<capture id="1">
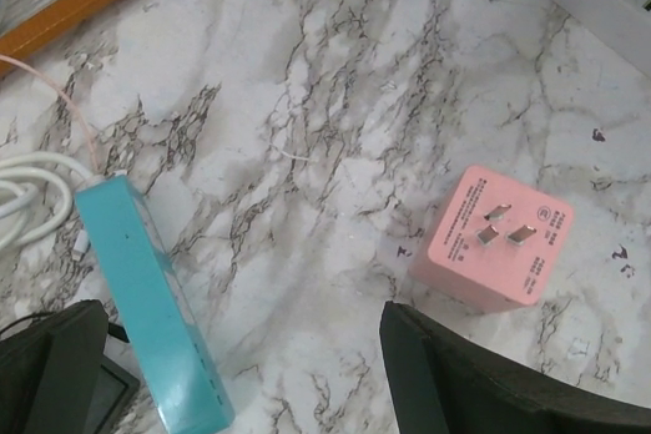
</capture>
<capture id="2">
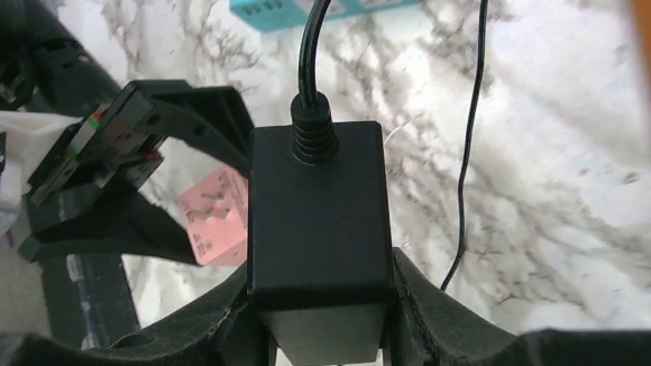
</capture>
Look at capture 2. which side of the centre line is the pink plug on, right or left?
left

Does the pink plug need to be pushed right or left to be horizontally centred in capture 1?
left

